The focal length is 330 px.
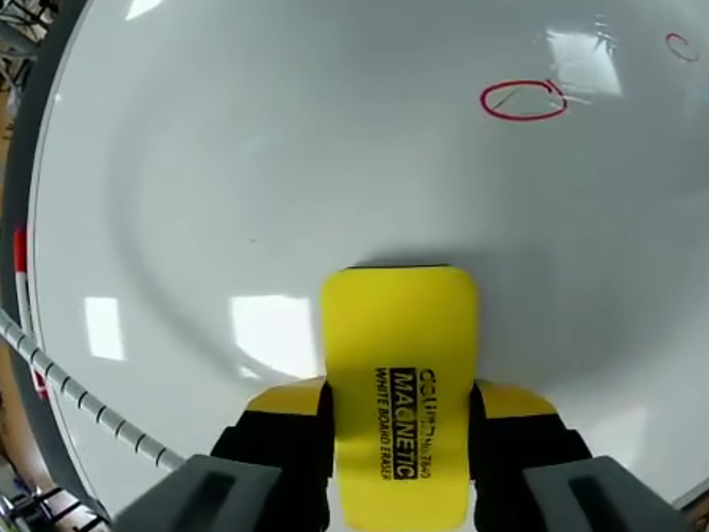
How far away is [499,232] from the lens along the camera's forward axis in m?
0.121

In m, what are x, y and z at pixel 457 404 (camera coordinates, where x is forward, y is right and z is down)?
(0.092, 0.030, 0.043)

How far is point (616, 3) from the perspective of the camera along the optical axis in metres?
0.104

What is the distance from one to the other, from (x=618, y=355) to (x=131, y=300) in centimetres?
24.1

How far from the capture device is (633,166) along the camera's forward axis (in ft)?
0.358

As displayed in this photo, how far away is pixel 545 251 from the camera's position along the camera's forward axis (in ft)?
0.387

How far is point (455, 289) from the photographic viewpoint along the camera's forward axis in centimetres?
9.4

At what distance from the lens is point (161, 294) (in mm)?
145

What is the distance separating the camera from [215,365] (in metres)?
0.141

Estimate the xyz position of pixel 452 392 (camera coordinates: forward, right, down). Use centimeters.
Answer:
(9.3, 2.8, 3.9)

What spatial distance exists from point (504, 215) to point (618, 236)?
0.057 meters

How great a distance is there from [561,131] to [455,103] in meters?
0.049

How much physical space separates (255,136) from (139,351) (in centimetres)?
12.7

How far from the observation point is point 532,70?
0.383 feet

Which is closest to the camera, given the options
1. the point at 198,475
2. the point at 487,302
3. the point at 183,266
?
the point at 198,475

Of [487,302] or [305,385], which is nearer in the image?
[305,385]

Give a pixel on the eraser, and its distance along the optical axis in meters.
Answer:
(397, 392), 0.096 meters

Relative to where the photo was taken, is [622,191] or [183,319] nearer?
[622,191]
